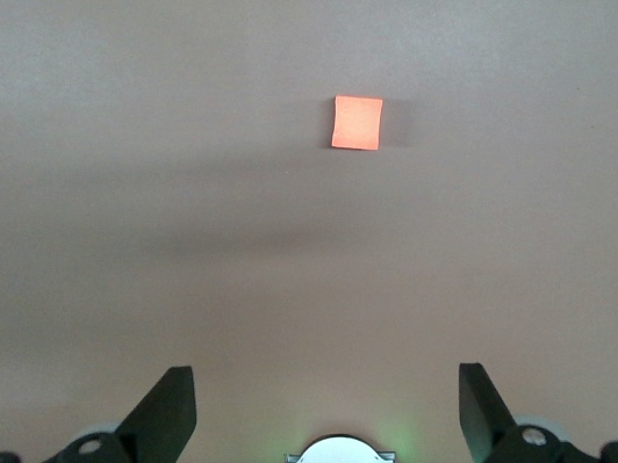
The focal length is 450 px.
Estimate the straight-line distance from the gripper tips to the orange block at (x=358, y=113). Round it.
43 cm.
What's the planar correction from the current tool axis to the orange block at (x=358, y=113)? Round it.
Right: 2 cm; up: 13 cm.
